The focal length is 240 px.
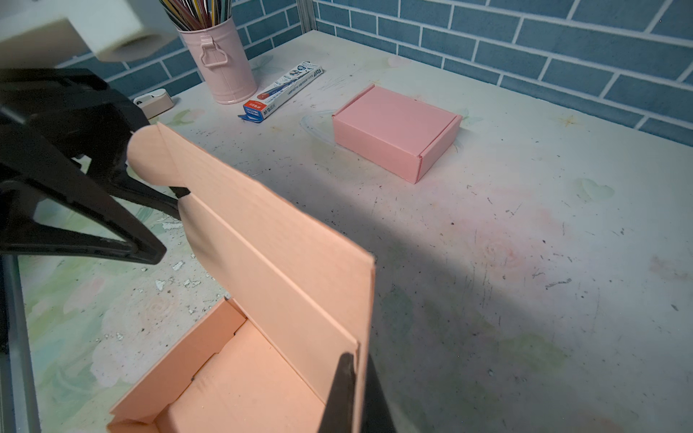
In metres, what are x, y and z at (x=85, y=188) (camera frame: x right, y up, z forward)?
(-0.133, 0.018, 0.121)

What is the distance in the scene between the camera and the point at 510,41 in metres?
0.427

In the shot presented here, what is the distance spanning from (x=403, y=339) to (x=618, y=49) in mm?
483

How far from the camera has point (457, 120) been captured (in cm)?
33.2

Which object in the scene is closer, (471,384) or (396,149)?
(471,384)

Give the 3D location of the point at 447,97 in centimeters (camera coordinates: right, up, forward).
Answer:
(17.2, 21.9, 44.2)

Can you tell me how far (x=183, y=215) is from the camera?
0.191 meters

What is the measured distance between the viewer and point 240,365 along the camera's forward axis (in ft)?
0.721

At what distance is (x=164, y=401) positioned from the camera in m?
0.205

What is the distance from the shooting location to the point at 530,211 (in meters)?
0.291

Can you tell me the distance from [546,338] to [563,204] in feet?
0.536

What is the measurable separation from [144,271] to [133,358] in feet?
0.306

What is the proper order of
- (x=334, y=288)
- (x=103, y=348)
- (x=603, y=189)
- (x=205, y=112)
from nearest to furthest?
(x=334, y=288), (x=103, y=348), (x=603, y=189), (x=205, y=112)

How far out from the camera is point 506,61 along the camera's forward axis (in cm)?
44.9

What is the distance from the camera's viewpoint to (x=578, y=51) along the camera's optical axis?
375mm

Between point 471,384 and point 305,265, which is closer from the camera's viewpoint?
point 305,265

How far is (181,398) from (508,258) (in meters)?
0.336

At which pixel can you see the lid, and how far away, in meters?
(270,240), 0.115 meters
